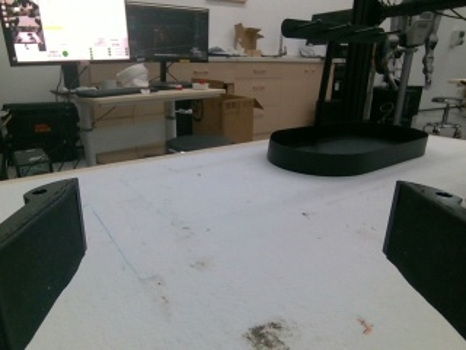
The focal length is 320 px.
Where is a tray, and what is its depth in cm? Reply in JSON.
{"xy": [373, 152], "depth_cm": 42.5}
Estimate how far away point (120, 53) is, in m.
1.748
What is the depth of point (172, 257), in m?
0.246
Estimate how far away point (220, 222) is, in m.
0.303
